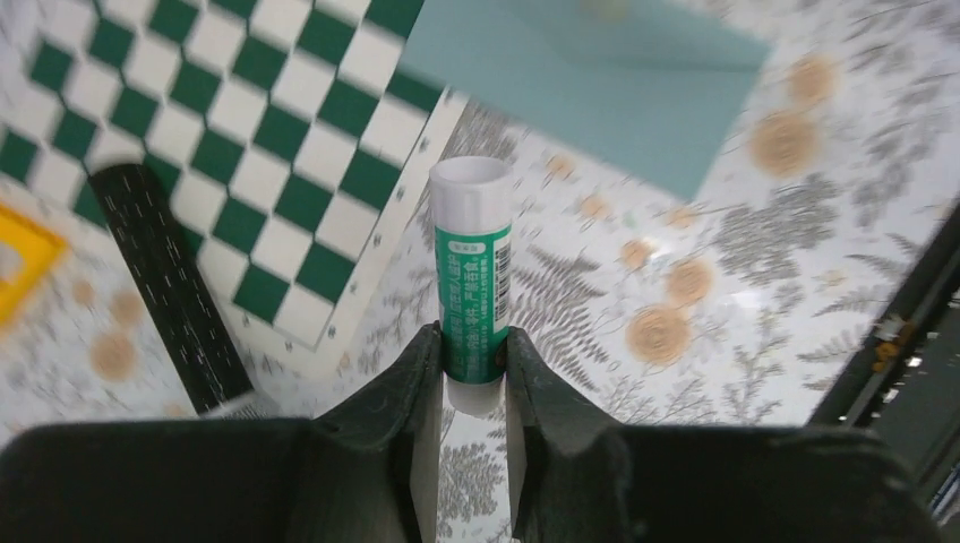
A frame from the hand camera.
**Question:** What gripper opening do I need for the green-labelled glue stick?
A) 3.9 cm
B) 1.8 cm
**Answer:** B

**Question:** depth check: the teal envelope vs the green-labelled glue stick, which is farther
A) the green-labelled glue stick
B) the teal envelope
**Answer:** B

